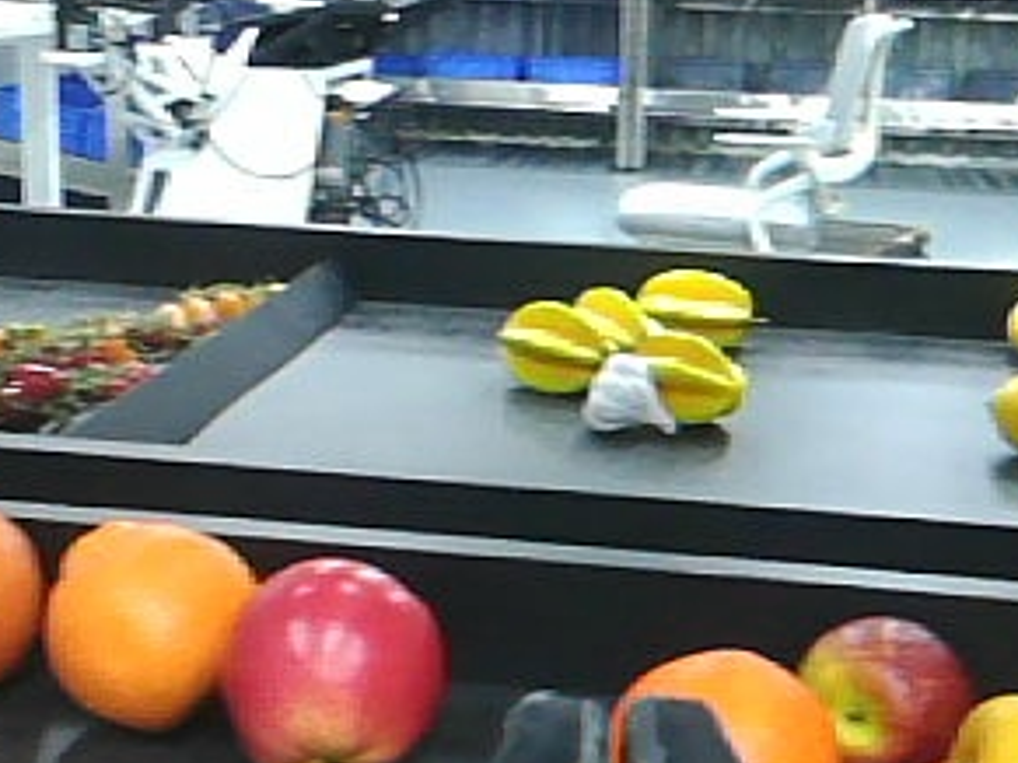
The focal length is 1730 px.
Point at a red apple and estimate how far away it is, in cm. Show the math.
Pixel: (334, 673)
Edges: (225, 670), (446, 670)
Size in the image = 446 − 225 = 221 px
True size ≈ 9.6 cm
Depth = focal length × true size / size in the image = 1730 × 9.6 / 221 = 75.1 cm
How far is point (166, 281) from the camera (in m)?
1.710
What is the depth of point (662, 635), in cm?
85.8
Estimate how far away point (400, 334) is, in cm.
158.3
